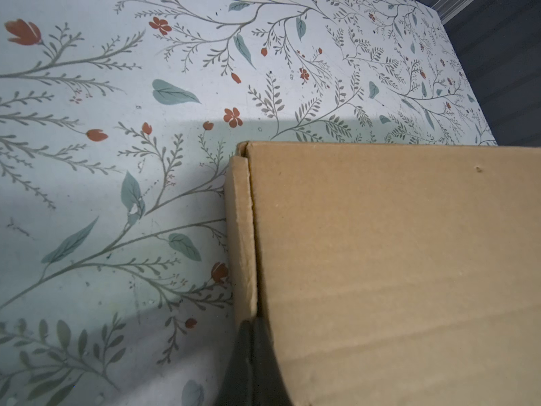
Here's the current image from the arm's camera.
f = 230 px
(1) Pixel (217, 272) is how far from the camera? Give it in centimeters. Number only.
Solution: 14.1
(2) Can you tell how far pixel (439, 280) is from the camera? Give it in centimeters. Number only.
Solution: 12.9
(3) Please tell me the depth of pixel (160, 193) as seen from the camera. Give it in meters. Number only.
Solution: 0.134
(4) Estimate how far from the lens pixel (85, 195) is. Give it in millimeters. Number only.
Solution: 113
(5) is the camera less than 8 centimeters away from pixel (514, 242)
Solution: nope
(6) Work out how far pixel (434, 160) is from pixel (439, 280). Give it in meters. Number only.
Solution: 0.077
